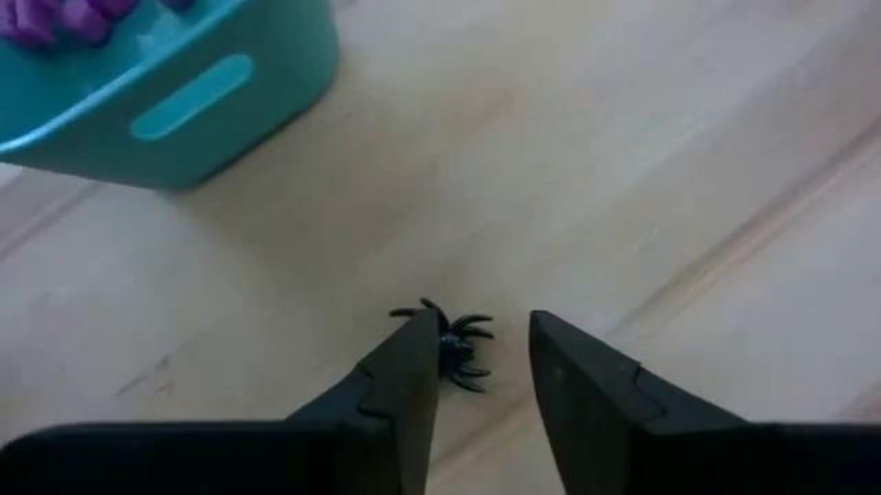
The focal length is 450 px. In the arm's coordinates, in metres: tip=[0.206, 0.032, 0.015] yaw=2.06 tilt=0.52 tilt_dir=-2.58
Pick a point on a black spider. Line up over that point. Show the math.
Black spider: at (457, 349)
Spot straight below the gripper: (481, 328)
Error right in the picture: about -0.007 m
Error up in the picture: about -0.007 m
Picture right, in the arm's axes = (cos(yaw), sin(yaw)) = (cos(2.06), sin(2.06)) = (-0.470, 0.883)
Picture up, in the arm's axes = (-sin(yaw), cos(yaw)) = (-0.883, -0.470)
Move = error right * picture right + error up * picture up = -0.007 * (-0.470, 0.883) + (-0.007) * (-0.883, -0.470) = (0.009, -0.003) m
Target = tip + move = (0.206, 0.032) + (0.009, -0.003) = (0.215, 0.029) m
Distance to move = sqrt(0.009^2 + (-0.003)^2) = 0.009 m
Lined up already (within 0.02 m)? 0.009 < 0.02, so yes
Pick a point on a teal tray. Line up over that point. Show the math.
Teal tray: at (139, 112)
Spot straight below the gripper: (481, 328)
Error right in the picture: about -0.077 m
Error up in the picture: about 0.048 m
Picture right, in the arm's axes = (cos(yaw), sin(yaw)) = (cos(2.06), sin(2.06)) = (-0.470, 0.883)
Picture up, in the arm's axes = (-sin(yaw), cos(yaw)) = (-0.883, -0.470)
Move = error right * picture right + error up * picture up = -0.077 * (-0.470, 0.883) + 0.048 * (-0.883, -0.470) = (-0.006, -0.091) m
Target = tip + move = (0.206, 0.032) + (-0.006, -0.091) = (0.200, -0.059) m
Distance to move = sqrt((-0.006)^2 + (-0.091)^2) = 0.091 m
Lined up already (within 0.02 m)? 0.091 >= 0.02, so no
